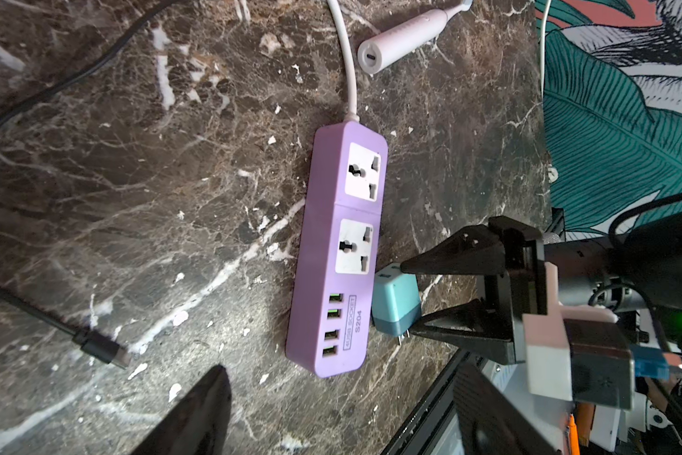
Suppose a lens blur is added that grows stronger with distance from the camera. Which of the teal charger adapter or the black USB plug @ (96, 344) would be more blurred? the teal charger adapter
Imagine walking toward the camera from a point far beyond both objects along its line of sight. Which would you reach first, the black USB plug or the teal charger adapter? the teal charger adapter
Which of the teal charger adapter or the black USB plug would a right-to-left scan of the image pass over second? the black USB plug
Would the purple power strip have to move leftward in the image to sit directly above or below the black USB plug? yes
